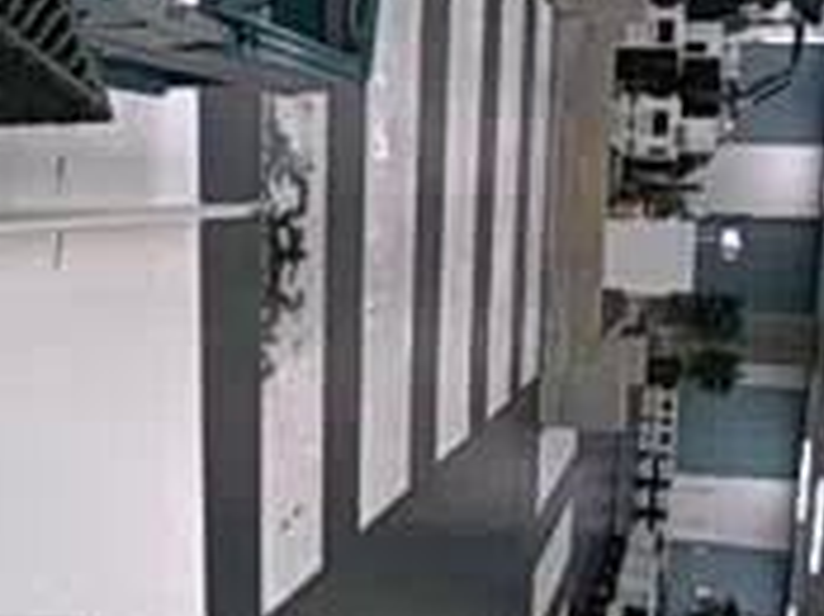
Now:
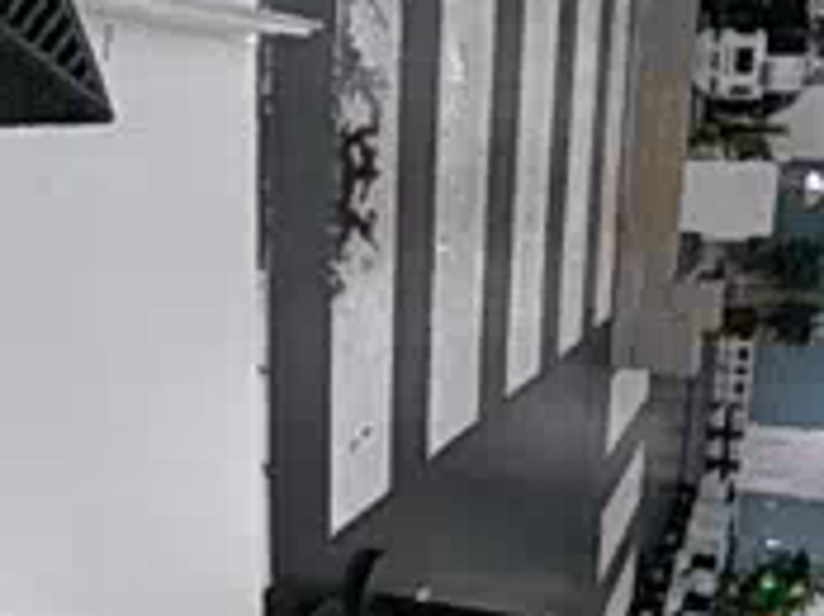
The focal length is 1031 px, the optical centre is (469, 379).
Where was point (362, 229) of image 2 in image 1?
[291, 310]
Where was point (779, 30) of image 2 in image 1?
[692, 94]
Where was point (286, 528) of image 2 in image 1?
[221, 607]
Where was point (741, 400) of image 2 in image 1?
[667, 450]
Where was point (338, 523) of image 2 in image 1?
[271, 602]
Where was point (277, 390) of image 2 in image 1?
[211, 476]
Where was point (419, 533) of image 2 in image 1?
[352, 608]
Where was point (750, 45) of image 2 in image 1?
[665, 107]
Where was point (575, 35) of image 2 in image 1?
[497, 106]
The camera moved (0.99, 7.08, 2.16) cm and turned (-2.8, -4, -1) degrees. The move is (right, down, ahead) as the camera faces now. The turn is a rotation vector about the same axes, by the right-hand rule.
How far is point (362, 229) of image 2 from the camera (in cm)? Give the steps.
In image 1: (291, 310)
Lens distortion: small
With the camera's turn undone = (291, 310) rotated by (2.8, 4, 1) degrees = (365, 258)
Parallax in y = 258 − 229 = 29 px
Pixels from centre = 258 − 379 = -121 px
Depth = (focal length × move down − pixels from centre × move ahead) ÷ parallax = (1031 × 7.08 − (-121) × 2.16) ÷ 29 = (7299.48 − (-261.36)) ÷ 29 = 7560.84 ÷ 29 = 260.7 cm
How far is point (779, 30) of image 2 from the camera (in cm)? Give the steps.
In image 1: (692, 94)
Lens distortion: small
With the camera's turn undone = (692, 94) rotated by (2.8, 4, 1) degrees = (778, 38)
Parallax in y = 38 − 30 = 8 px, too small to triangulate
Depth by eye ≈ 895.6 cm
